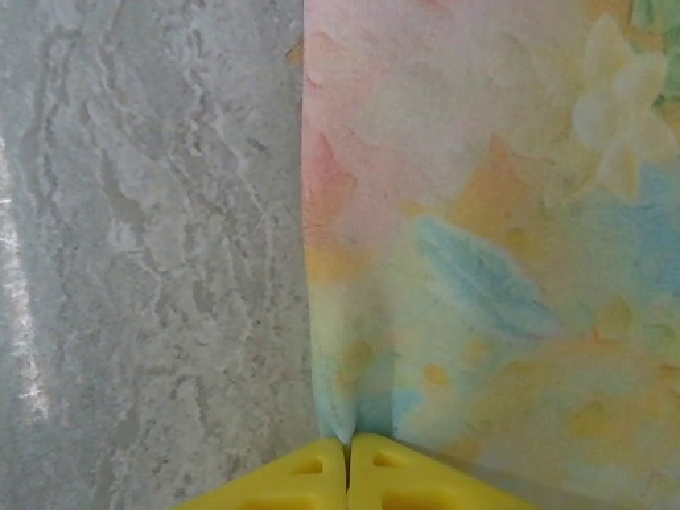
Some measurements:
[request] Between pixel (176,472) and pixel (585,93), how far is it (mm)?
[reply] 97
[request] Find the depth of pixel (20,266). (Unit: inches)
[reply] 3.2
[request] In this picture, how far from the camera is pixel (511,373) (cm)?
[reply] 9.2
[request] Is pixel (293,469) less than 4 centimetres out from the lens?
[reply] no
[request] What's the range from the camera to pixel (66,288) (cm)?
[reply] 8.4
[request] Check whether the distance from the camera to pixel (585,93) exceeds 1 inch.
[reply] yes
